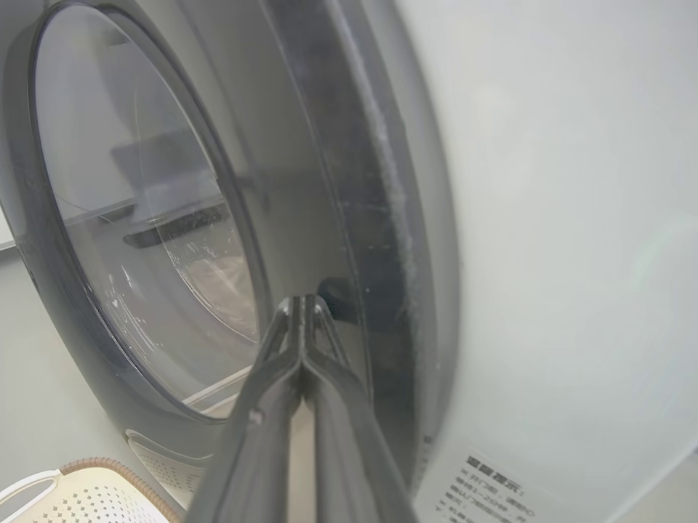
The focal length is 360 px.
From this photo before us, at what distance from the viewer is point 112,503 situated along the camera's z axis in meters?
0.410

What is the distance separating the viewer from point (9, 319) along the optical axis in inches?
29.48

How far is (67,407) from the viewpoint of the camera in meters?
0.607

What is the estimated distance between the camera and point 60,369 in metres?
0.670

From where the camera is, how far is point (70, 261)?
0.320 meters
